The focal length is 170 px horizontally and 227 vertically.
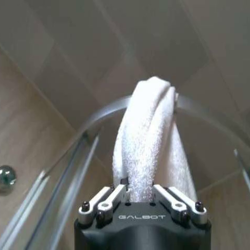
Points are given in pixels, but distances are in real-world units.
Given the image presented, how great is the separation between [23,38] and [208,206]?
1367mm

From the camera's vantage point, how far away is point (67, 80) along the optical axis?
1.044 meters

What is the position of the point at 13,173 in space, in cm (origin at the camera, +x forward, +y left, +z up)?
(79.5, 51.7, -16.8)

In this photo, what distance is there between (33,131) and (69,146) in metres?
0.345

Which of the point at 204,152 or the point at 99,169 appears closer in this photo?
the point at 204,152

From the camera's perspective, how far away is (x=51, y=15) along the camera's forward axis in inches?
35.78

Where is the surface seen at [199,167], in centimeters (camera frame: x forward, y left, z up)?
(110.9, -49.2, -20.9)

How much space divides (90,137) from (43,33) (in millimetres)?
582

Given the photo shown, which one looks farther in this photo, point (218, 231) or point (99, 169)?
point (99, 169)

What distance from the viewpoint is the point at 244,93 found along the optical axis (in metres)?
0.882

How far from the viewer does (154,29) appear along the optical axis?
2.757ft

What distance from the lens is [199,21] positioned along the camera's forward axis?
790mm

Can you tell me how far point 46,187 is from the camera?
860 mm

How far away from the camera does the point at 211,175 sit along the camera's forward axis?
1.117 meters

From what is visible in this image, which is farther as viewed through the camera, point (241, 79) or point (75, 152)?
point (241, 79)

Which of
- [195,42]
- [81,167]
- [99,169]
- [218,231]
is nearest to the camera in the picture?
[81,167]

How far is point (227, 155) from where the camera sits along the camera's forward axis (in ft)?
3.407

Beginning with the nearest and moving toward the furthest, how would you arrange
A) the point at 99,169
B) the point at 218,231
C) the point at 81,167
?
the point at 81,167
the point at 218,231
the point at 99,169

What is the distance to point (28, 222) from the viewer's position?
29.61 inches

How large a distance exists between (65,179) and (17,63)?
825 mm

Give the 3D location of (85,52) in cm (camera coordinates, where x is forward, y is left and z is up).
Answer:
(95.3, 22.2, 30.4)

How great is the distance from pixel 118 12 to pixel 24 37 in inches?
22.45

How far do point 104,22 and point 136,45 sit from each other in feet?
0.591
